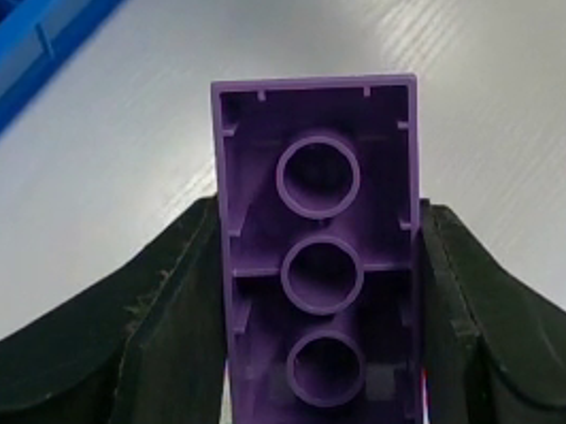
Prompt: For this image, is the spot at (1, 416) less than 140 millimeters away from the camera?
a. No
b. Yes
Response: b. Yes

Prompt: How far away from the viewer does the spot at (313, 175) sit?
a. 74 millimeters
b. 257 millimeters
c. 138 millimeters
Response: c. 138 millimeters

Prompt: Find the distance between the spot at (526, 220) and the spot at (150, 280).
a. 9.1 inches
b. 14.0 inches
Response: b. 14.0 inches

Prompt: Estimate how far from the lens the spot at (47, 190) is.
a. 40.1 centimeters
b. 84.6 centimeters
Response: a. 40.1 centimeters

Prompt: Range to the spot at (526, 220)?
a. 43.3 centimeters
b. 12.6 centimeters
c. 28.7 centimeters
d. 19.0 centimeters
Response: a. 43.3 centimeters

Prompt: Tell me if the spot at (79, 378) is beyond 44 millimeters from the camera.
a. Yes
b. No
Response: a. Yes

